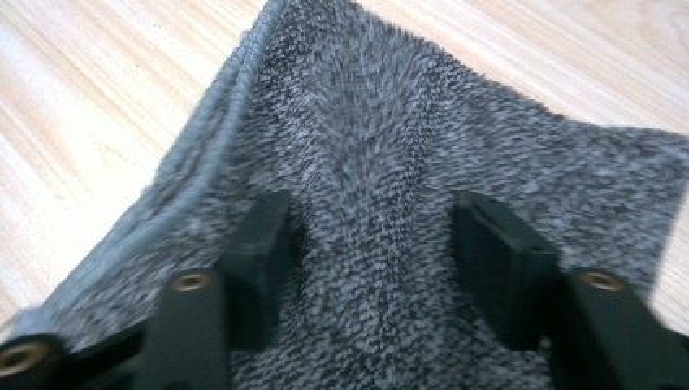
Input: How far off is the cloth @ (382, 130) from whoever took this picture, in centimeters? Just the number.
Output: 10.8
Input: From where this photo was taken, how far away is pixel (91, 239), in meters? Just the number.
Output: 0.117
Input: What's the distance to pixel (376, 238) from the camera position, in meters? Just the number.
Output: 0.094
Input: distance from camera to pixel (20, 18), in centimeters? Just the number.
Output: 15.3
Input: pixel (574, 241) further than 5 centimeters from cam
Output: Yep.
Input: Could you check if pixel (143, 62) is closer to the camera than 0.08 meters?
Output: Nope.
